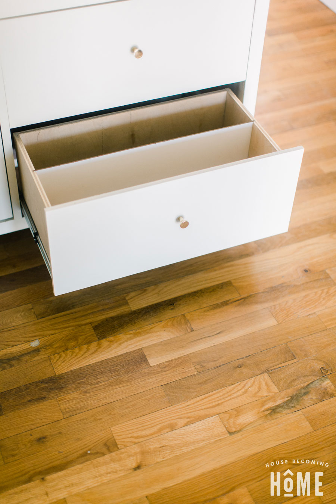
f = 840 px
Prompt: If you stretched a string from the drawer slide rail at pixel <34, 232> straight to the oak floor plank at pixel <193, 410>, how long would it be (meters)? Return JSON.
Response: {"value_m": 0.68}

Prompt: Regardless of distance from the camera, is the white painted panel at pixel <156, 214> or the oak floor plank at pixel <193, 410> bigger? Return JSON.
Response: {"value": "white painted panel"}

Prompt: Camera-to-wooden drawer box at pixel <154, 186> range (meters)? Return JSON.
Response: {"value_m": 2.17}

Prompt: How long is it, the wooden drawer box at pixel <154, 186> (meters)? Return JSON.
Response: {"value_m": 0.78}

